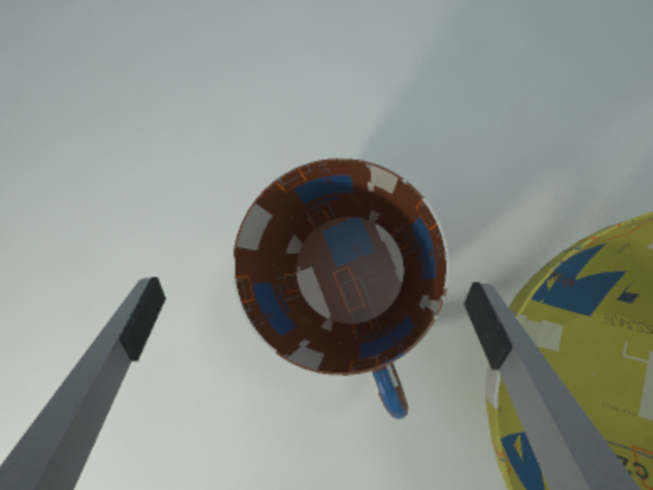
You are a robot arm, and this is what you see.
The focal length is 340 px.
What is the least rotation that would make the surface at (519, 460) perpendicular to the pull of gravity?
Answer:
57°
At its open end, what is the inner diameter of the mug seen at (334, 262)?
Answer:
0.091 meters
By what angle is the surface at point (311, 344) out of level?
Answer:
86°
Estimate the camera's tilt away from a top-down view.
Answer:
9°
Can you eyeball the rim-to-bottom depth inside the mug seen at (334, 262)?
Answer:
0.096 meters
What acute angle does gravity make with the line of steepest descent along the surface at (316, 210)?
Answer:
6°
